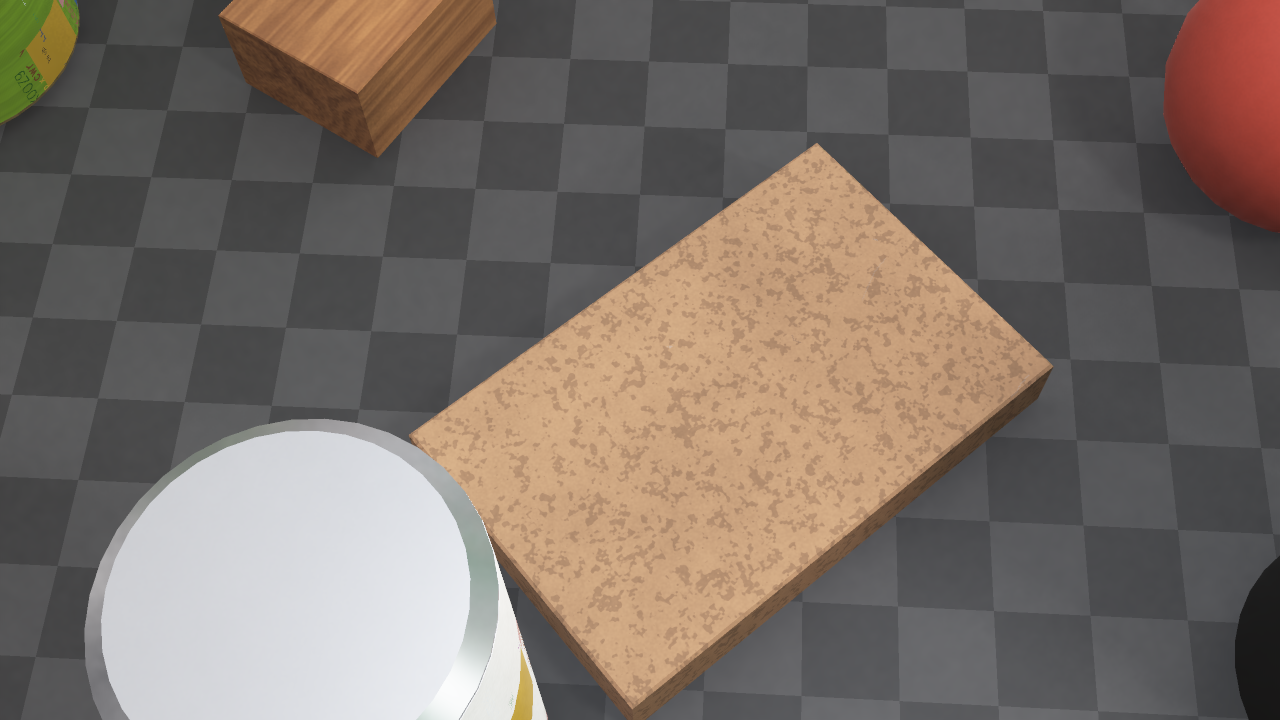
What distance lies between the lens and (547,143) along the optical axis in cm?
42.3

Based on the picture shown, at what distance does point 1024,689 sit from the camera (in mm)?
351

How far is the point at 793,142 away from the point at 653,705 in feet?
0.538

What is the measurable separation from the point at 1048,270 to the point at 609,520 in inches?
5.50

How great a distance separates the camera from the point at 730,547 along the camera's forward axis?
13.67 inches

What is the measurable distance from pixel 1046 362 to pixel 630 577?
11.4cm

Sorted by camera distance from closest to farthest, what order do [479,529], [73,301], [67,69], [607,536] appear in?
[479,529] → [607,536] → [73,301] → [67,69]

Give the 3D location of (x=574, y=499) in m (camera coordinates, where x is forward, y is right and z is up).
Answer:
(0.354, -0.015, -0.033)

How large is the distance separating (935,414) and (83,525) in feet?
0.691

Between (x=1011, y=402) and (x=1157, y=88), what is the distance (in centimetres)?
12.1

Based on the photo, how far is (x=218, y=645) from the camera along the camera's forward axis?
9.24 inches

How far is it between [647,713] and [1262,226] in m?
0.199

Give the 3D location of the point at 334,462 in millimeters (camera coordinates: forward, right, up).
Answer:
(248, -50, -17)

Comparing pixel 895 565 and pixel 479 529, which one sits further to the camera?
pixel 895 565

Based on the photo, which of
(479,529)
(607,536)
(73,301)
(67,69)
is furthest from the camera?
(67,69)

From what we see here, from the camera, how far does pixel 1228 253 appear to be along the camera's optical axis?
0.402 m

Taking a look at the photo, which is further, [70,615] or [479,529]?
[70,615]

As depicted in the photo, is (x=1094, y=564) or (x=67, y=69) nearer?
(x=1094, y=564)

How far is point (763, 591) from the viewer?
1.123 ft

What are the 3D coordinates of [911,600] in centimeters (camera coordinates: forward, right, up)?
(36.1, 6.5, -5.7)

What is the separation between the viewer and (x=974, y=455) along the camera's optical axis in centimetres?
37.8

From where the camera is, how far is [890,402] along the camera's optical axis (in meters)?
0.363

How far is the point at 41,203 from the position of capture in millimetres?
418
